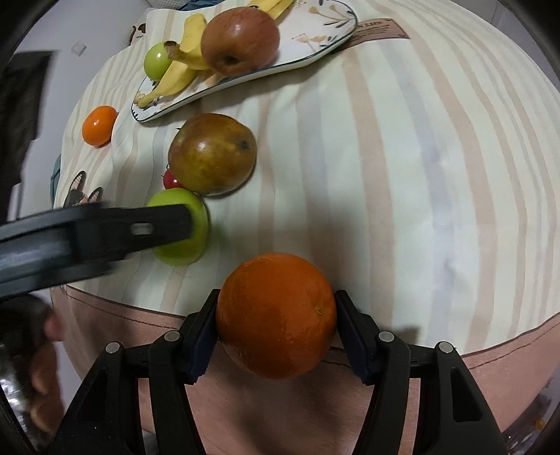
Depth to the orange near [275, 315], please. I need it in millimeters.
79 millimetres.
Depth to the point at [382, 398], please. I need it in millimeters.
42 millimetres.
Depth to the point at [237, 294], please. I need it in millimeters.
86 millimetres.
